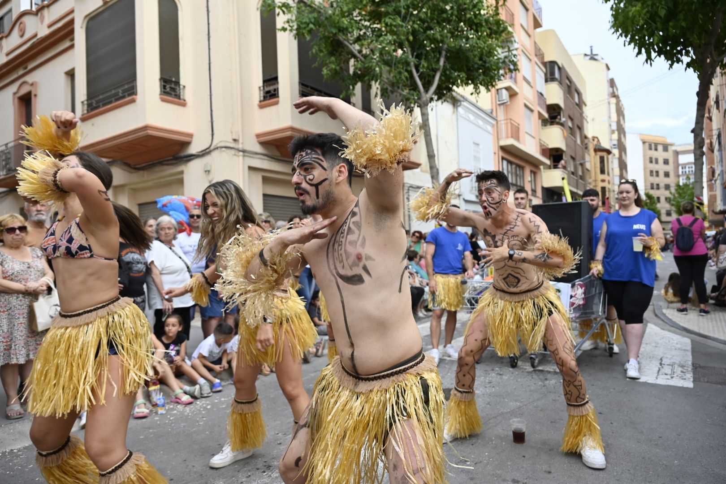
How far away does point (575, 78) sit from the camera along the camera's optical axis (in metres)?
37.5

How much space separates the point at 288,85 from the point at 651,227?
8.86 meters

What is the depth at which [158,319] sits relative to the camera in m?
5.74

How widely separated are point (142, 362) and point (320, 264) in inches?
50.5

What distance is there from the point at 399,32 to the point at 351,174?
32.0 feet

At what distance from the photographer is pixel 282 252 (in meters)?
2.11

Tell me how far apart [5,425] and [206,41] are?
9862mm

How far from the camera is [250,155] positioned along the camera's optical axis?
11680 mm

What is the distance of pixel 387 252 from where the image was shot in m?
2.00

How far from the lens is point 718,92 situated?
77.8 feet

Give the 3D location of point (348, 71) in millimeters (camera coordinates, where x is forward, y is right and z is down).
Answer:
(13164, -410, -4805)

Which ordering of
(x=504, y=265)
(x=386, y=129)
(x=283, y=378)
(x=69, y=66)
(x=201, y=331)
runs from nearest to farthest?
(x=386, y=129), (x=283, y=378), (x=504, y=265), (x=201, y=331), (x=69, y=66)

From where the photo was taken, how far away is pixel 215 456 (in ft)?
11.2

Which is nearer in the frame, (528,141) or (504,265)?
(504,265)

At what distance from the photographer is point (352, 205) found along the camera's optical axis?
2.14 m

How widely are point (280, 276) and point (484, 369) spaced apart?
412 cm

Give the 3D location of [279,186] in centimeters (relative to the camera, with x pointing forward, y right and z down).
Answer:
(1284, -229, -153)

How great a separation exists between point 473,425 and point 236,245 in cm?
245

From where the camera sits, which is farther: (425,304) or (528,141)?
(528,141)

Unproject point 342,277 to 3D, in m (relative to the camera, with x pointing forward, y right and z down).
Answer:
(2.04, -0.09, 0.15)

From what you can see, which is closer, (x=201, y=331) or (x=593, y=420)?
(x=593, y=420)

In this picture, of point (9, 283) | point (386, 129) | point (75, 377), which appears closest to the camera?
point (386, 129)

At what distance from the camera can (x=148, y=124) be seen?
35.3 ft
